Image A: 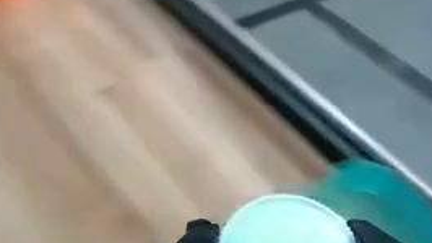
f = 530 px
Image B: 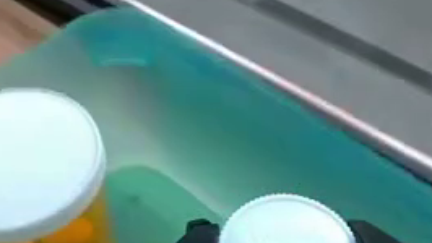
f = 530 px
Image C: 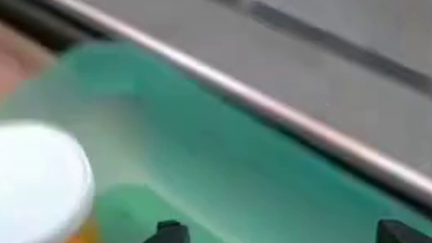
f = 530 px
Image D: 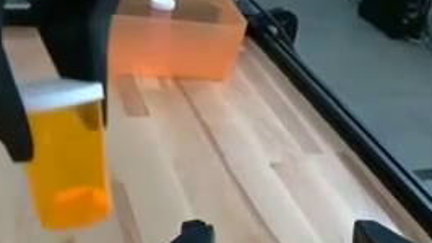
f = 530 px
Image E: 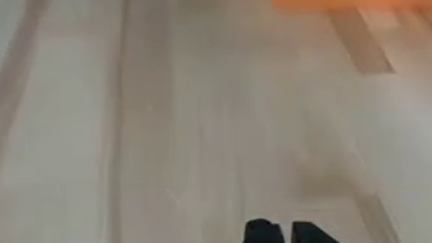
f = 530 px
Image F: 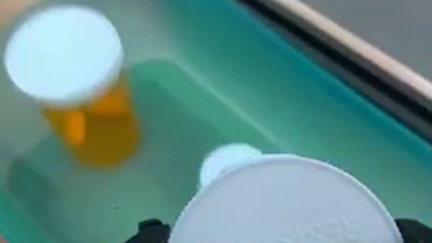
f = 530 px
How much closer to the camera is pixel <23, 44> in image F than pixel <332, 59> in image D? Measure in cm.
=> 276.8
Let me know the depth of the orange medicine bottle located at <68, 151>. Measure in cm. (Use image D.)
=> 26.0
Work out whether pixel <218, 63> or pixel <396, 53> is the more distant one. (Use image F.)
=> pixel <396, 53>
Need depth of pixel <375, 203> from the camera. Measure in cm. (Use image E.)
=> 23.2
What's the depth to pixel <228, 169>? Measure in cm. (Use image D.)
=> 44.9
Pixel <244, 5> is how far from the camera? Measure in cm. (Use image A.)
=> 198.0
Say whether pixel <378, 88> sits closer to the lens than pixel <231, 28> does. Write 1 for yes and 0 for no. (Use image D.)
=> 0
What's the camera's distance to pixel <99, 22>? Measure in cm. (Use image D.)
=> 27.3
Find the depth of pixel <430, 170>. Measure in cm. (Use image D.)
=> 212.3
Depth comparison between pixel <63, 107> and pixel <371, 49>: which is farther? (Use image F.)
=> pixel <371, 49>
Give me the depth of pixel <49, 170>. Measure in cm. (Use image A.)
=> 34.7
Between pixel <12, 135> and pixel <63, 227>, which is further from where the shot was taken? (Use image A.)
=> pixel <12, 135>
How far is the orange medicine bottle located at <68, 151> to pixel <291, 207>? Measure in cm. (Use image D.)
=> 21.1
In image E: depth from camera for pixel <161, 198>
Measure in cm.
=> 24.0
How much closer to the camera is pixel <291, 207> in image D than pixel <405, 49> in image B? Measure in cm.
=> 116.5
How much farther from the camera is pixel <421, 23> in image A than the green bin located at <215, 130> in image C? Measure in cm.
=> 176.3
